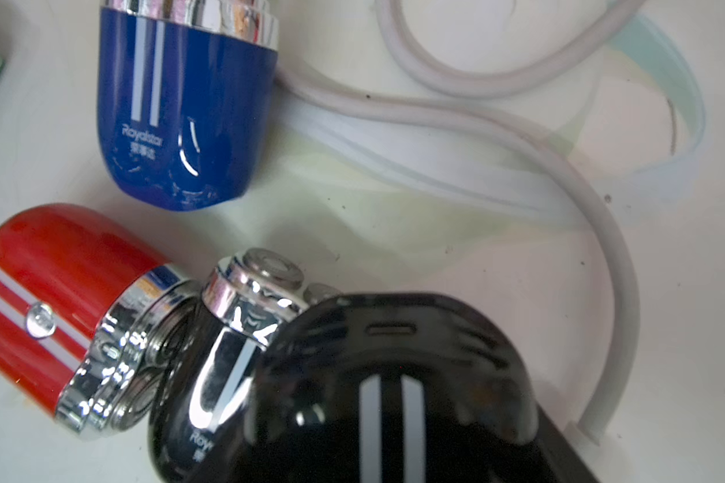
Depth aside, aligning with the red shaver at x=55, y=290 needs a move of 4 inches left and 0 inches up.
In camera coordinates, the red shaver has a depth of 5 inches.
